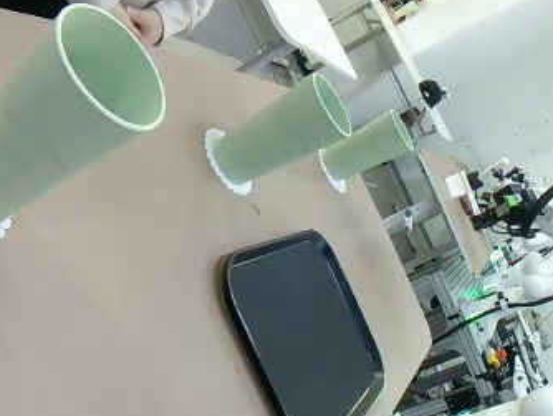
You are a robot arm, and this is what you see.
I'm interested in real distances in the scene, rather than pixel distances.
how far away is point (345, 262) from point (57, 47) 76 cm
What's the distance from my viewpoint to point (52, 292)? 42 cm
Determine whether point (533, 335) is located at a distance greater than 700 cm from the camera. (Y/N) N
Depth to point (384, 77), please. 427 cm
